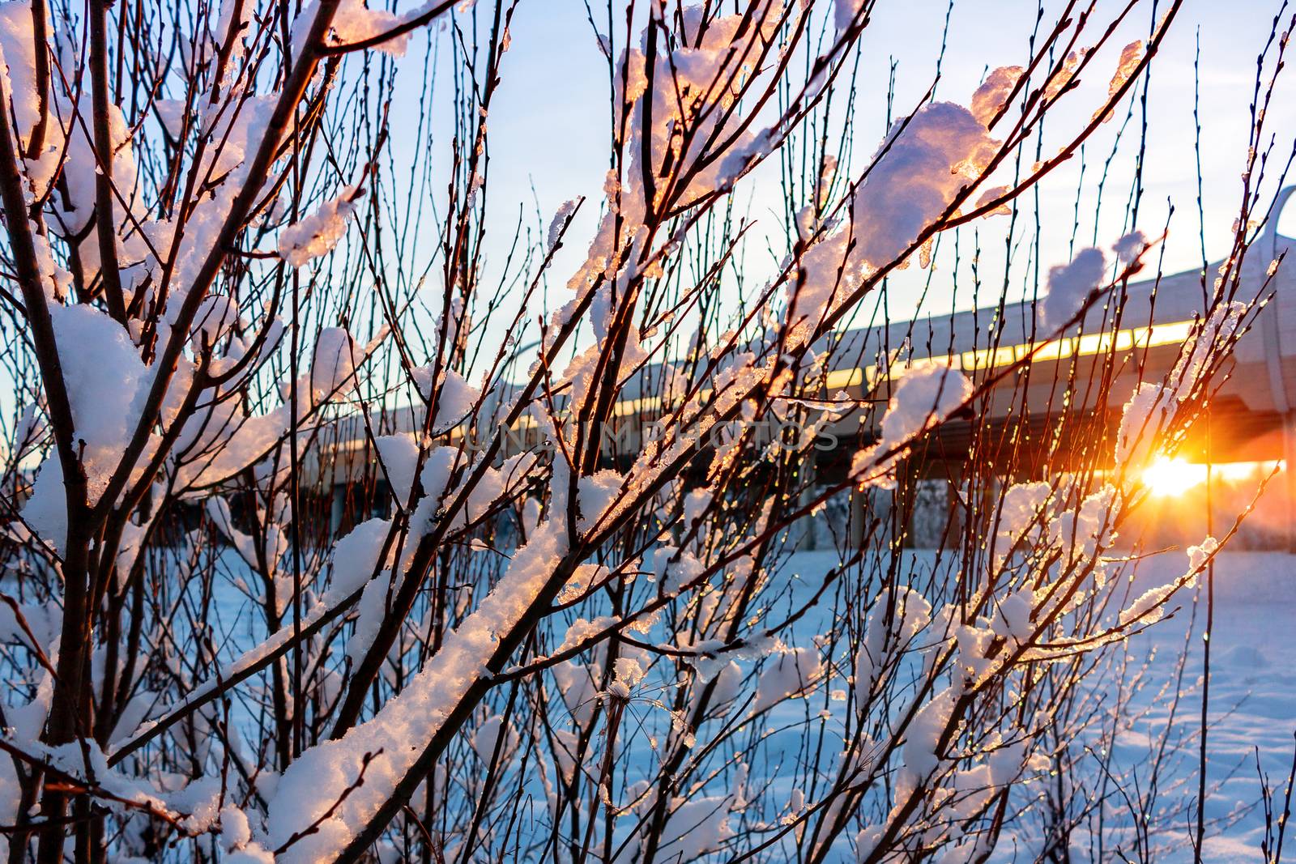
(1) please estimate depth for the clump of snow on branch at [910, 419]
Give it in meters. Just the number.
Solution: 0.90
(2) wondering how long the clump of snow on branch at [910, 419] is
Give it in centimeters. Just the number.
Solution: 12
